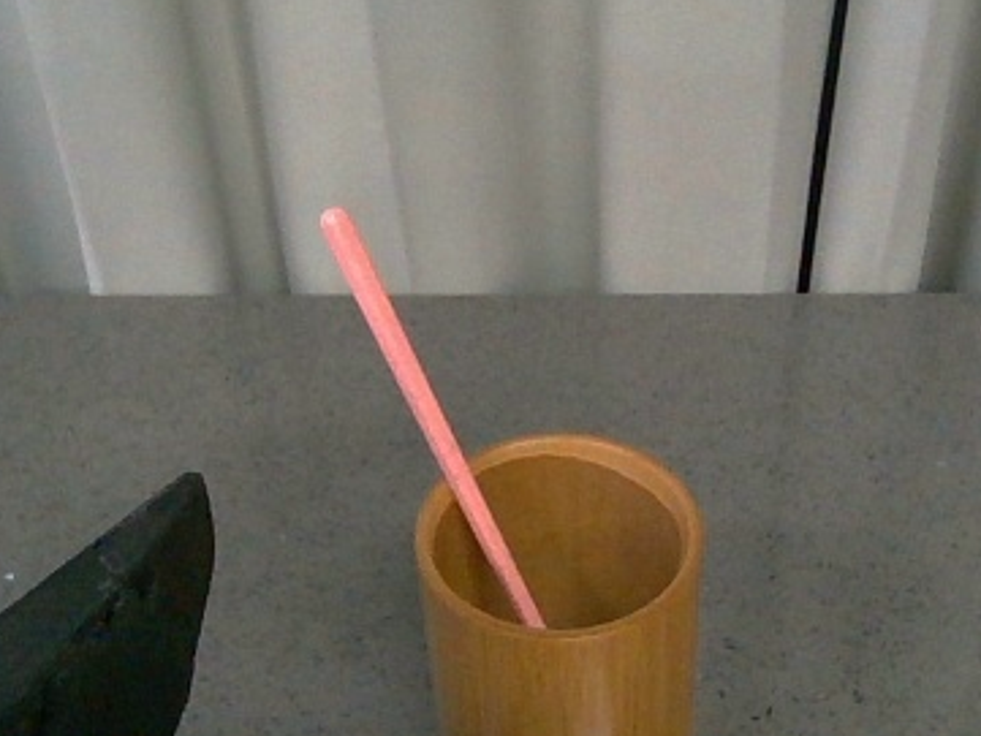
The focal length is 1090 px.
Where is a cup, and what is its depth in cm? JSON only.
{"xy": [561, 718], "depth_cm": 29.0}
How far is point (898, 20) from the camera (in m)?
0.575
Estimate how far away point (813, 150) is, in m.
0.640
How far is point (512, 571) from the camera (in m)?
0.330
